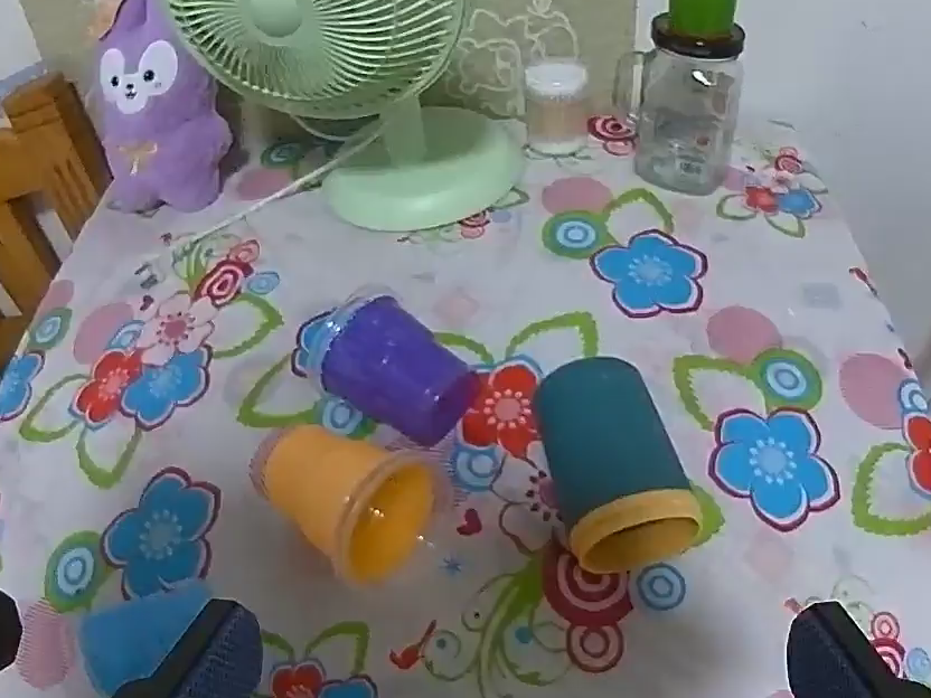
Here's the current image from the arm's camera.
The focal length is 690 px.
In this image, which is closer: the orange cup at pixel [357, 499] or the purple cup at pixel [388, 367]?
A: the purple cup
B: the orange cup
B: the orange cup
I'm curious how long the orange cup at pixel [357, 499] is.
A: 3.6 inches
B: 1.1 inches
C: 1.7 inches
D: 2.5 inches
A: 3.6 inches
